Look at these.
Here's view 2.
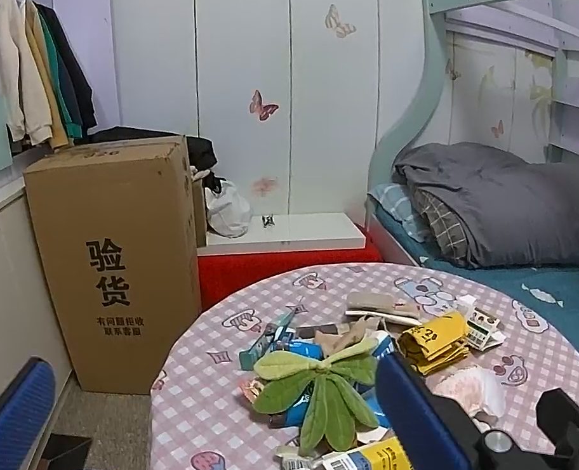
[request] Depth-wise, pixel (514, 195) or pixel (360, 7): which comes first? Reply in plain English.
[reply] Pixel (514, 195) is nearer the lens.
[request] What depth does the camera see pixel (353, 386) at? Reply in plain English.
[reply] Estimated at 0.37 m.
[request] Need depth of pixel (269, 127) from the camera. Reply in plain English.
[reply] Around 1.67 m.
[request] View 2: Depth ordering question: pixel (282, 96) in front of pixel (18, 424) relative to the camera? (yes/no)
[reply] no
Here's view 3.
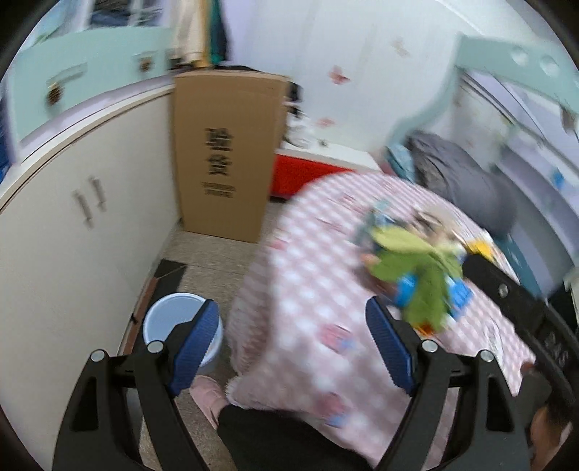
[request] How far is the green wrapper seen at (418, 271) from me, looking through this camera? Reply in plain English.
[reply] The camera is 0.21 m from the green wrapper seen at (418, 271).
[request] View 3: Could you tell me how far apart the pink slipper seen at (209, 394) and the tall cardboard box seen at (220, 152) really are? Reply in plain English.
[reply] I get 0.88 m.
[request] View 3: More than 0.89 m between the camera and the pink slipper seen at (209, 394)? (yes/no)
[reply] no
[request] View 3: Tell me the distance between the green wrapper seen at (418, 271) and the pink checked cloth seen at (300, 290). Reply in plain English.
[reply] Looks like 0.13 m.
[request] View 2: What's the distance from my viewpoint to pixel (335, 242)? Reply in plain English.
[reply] Somewhere near 1.58 m.
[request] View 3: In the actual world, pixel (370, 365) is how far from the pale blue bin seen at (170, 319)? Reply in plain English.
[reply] Around 0.72 m.
